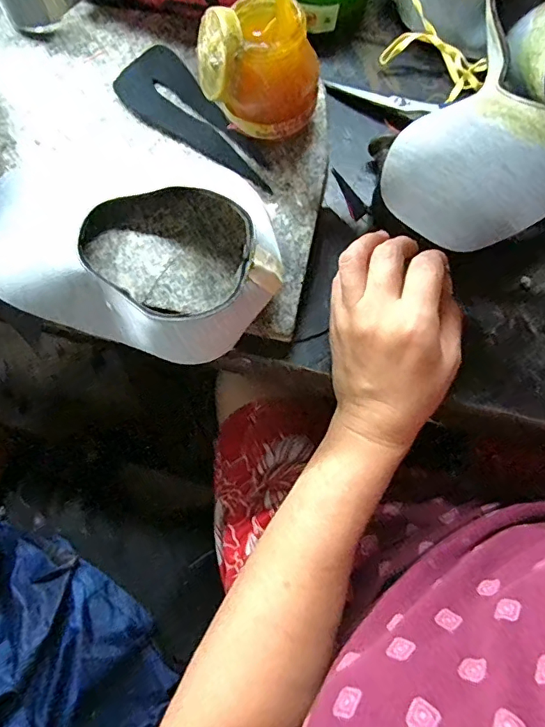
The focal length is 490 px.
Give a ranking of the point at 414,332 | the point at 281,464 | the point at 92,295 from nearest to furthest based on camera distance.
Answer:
the point at 414,332 → the point at 92,295 → the point at 281,464

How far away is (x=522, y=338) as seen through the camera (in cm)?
35.2

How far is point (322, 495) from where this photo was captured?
0.315 m

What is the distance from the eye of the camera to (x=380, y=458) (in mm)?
315

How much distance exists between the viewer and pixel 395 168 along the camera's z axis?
1.128ft

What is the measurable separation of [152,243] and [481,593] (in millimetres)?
315

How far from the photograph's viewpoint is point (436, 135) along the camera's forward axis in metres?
0.336

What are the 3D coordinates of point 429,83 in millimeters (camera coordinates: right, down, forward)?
(139, -249, 415)

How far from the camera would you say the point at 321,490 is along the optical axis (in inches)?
12.47

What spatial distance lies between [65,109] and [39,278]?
16.5 cm

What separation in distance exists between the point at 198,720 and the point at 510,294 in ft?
1.099

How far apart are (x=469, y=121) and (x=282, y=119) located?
130mm

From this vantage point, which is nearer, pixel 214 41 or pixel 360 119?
pixel 214 41

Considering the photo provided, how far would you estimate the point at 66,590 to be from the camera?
426mm

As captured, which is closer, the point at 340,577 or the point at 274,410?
the point at 340,577

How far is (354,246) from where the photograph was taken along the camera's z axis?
1.019 ft

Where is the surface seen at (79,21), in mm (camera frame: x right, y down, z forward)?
(-173, -308, 414)

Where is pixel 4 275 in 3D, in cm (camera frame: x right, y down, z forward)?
(-18.9, -6.4, 34.0)

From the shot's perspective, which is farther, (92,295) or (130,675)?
(130,675)

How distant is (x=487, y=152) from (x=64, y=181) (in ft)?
1.017

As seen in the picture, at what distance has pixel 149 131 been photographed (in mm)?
386

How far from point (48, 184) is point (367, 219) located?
0.251m

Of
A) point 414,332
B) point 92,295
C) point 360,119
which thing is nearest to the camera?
point 414,332
